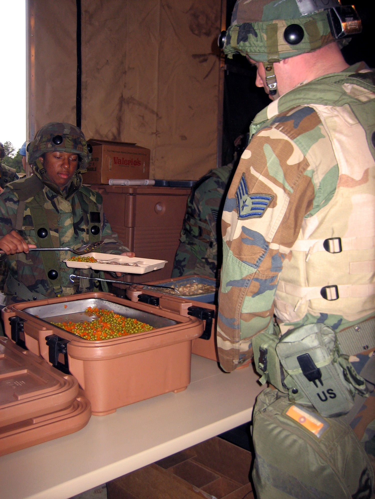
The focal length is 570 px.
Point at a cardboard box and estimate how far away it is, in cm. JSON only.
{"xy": [116, 161], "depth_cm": 250.3}
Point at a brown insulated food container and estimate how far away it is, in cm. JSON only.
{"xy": [146, 222], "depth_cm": 223.9}
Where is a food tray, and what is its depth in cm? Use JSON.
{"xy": [120, 259], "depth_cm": 186.7}
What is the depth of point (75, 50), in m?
2.637
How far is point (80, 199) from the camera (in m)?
2.262
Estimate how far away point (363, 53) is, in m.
2.491
